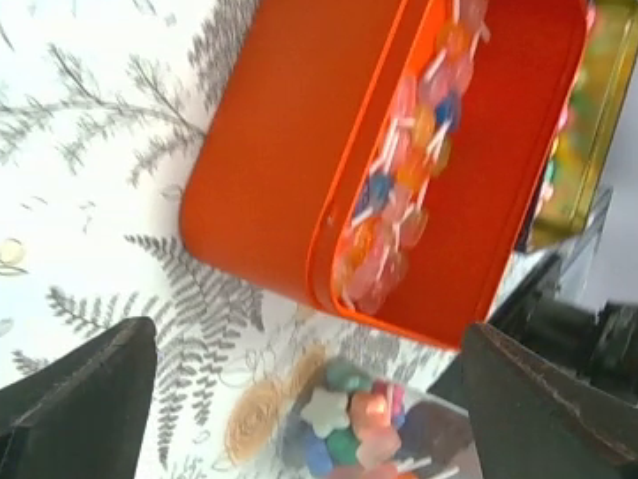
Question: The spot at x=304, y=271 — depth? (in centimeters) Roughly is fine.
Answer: around 21 cm

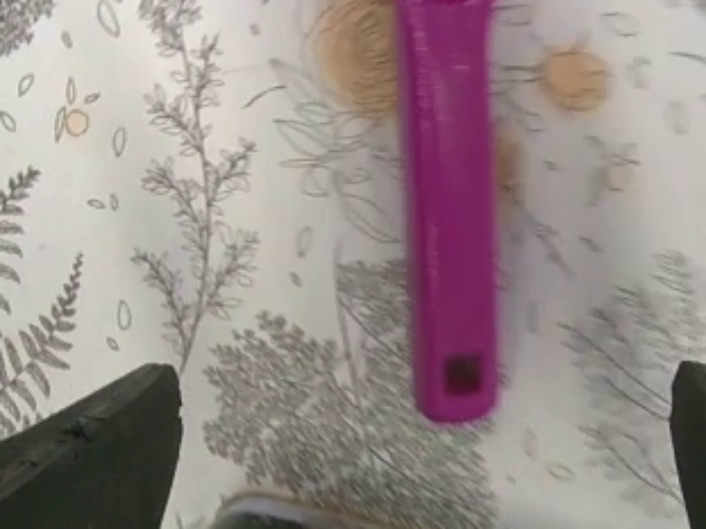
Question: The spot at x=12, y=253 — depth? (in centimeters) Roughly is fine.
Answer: around 28 cm

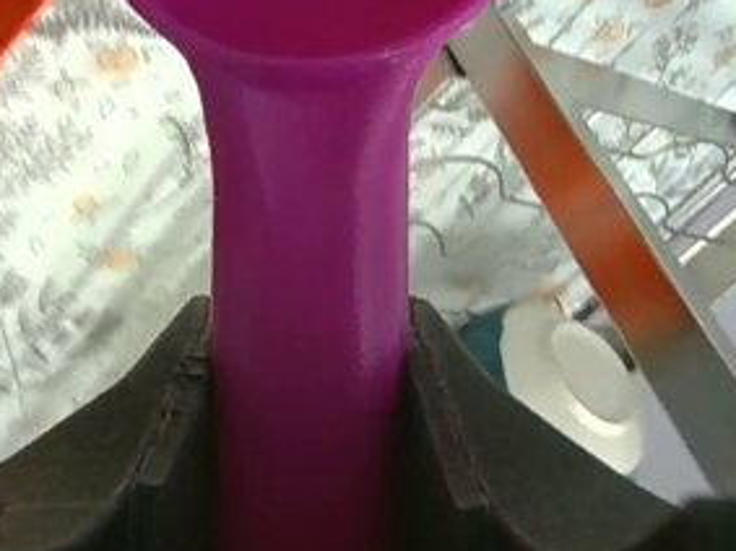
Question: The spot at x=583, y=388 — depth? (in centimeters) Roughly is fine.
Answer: around 47 cm

